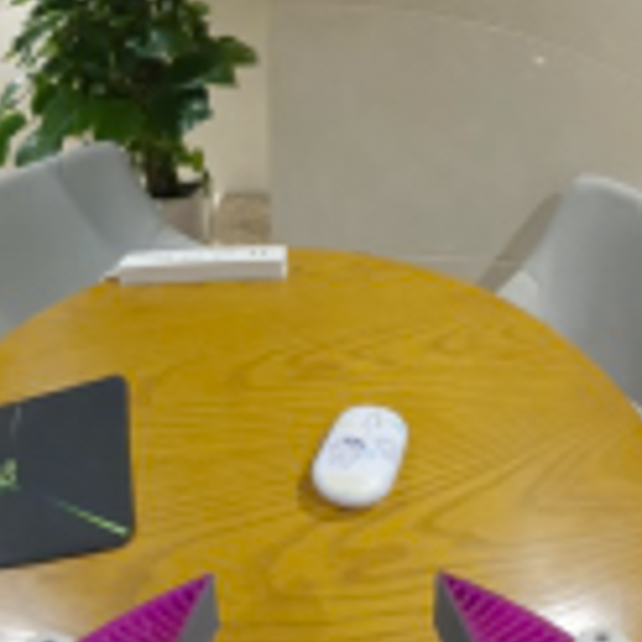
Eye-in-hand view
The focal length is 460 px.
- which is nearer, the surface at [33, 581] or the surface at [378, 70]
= surface at [33, 581]
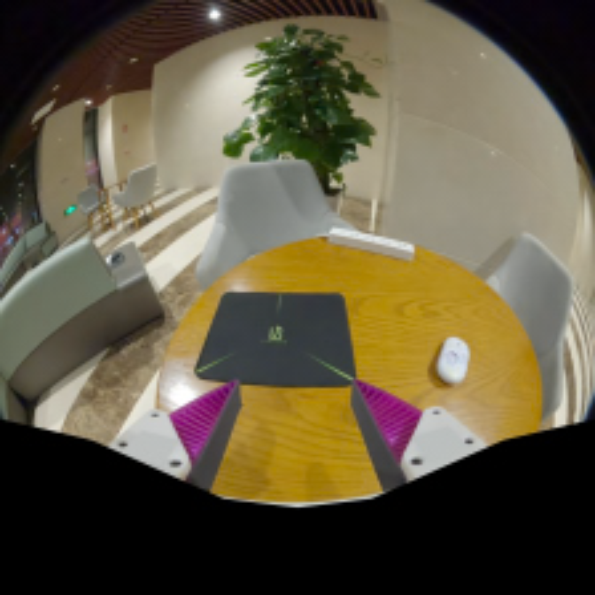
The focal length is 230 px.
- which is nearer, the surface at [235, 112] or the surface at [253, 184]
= surface at [253, 184]
